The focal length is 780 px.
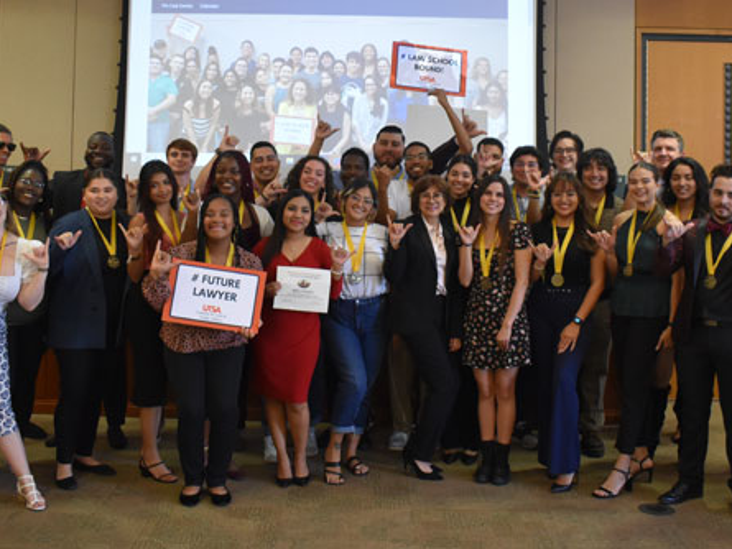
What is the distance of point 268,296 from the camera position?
141 inches

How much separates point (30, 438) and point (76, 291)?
145 centimetres

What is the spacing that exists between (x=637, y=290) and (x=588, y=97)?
120 inches

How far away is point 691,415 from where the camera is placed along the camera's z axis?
3438mm

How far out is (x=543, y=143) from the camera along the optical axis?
5.98 m

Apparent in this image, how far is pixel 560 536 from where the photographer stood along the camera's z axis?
3.12 m

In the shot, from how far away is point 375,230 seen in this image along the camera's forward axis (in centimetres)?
381

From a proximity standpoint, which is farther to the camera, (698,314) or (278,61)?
(278,61)

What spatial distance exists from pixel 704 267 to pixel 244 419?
2613 millimetres

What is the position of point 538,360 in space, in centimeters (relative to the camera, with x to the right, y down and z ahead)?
(83, 41, 372)

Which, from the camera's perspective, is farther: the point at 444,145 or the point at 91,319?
the point at 444,145

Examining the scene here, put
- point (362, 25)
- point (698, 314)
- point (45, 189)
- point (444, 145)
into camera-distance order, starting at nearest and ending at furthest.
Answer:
point (698, 314) < point (45, 189) < point (444, 145) < point (362, 25)

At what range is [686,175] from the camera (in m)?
3.66

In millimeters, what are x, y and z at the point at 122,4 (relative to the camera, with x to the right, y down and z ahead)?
(-1887, -2099, 6100)

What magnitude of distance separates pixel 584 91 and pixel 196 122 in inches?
121

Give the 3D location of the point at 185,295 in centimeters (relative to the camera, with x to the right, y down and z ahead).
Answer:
(-76, 9, 331)

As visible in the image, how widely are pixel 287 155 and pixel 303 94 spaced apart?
1.63ft

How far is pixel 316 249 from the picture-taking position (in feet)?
11.9

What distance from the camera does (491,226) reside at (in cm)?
379

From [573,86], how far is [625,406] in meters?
3.38

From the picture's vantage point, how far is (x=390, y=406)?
4.63 m

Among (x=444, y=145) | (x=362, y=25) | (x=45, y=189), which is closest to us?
(x=45, y=189)
